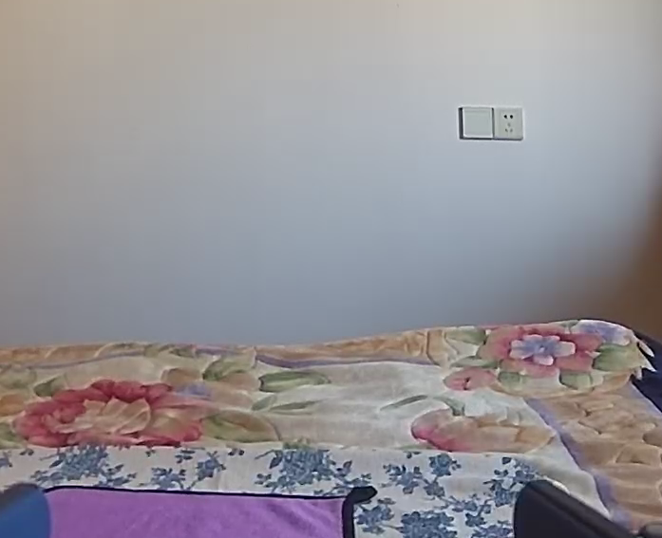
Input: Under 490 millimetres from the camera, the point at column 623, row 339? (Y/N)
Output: N
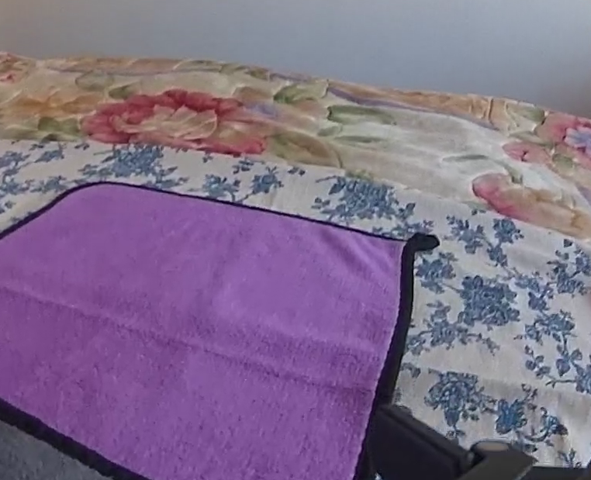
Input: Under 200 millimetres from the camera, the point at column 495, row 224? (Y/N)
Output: N
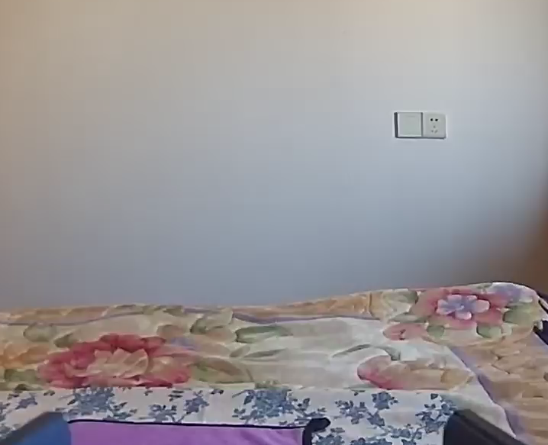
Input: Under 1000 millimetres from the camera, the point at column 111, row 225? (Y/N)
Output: N
